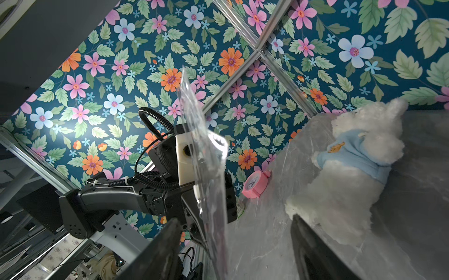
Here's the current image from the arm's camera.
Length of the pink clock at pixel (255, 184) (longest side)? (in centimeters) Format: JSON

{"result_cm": 13.2}

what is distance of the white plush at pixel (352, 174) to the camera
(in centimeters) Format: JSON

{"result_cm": 27.7}

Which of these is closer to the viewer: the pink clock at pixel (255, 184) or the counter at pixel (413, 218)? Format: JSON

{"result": "counter"}

